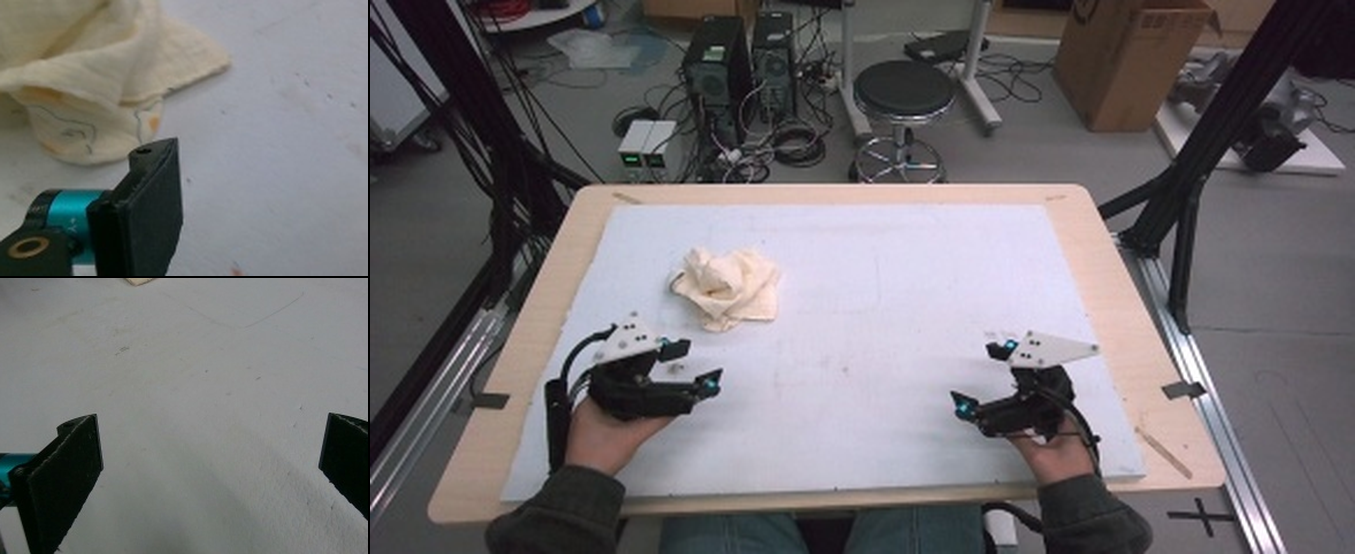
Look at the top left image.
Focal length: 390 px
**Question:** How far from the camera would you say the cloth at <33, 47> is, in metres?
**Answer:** 0.191 metres

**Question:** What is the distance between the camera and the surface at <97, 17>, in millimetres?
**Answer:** 189 millimetres

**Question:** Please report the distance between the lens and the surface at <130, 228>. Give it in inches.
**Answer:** 2.9 inches

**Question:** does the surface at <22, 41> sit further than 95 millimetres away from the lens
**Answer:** yes

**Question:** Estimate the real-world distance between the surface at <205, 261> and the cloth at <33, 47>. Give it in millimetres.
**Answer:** 122 millimetres

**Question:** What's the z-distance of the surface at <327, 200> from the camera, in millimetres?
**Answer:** 178 millimetres

